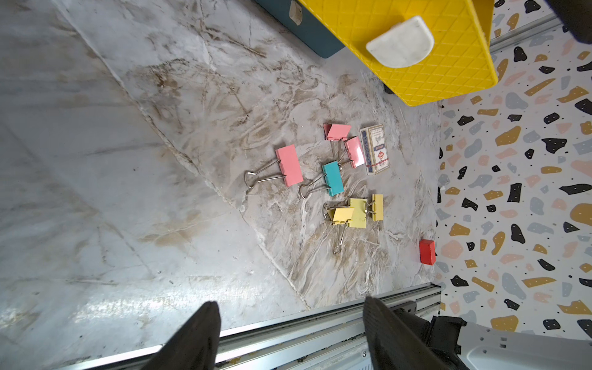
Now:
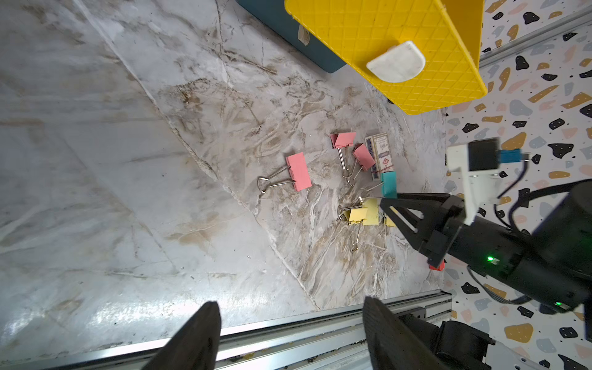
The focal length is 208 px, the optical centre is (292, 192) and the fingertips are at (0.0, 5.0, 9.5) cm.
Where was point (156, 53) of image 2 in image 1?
[122, 26]
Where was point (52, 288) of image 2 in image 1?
[2, 301]
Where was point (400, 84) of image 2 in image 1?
[402, 71]
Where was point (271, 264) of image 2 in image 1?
[259, 264]
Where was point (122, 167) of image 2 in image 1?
[83, 160]
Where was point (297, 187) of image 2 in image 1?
[287, 182]
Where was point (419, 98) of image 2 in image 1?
[422, 87]
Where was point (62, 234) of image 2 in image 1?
[10, 238]
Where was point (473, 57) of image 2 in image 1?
[486, 40]
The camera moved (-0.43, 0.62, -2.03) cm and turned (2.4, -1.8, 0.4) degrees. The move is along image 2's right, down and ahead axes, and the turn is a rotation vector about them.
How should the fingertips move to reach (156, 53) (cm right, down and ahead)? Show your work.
In image 1: (122, 26)
Lens distortion: small
With the camera's turn undone = (122, 26) rotated by (-2.4, 1.8, -0.4) degrees = (137, 45)
Parallax in x = 137 − 156 = -19 px
Pixels from centre = 137 − 292 = -155 px
Depth = (focal length × move right − pixels from centre × move ahead) ÷ parallax = (208 × (-0.43) − (-155) × (-2.03)) ÷ (-19) = (-89.44 − 314.65) ÷ (-19) = -404.09 ÷ (-19) = 21.3 cm
Right of the camera ≈ -14.0 cm
Down from the camera ≈ -13.4 cm
Offset = (right, down, depth) − fingertips = (-14.0, -13.4, 21.3) − (0.0, 5.0, 9.5) = (-14.0, -18.4, 11.8) cm
Between the fingers? no
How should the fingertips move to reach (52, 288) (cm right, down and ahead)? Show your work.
In image 1: (2, 301)
Lens distortion: small
With the camera's turn undone = (2, 301) rotated by (-2.4, 1.8, -0.4) degrees = (15, 309)
Parallax in x = 15 − 52 = -37 px
Pixels from centre = 15 − 292 = -277 px
Depth = (focal length × move right − pixels from centre × move ahead) ÷ parallax = (208 × (-0.43) − (-277) × (-2.03)) ÷ (-37) = (-89.44 − 562.31) ÷ (-37) = -651.75 ÷ (-37) = 17.6 cm
Right of the camera ≈ -20.4 cm
Down from the camera ≈ 7.6 cm
Offset = (right, down, depth) − fingertips = (-20.4, 7.6, 17.6) − (0.0, 5.0, 9.5) = (-20.4, 2.6, 8.1) cm
Between the fingers? no
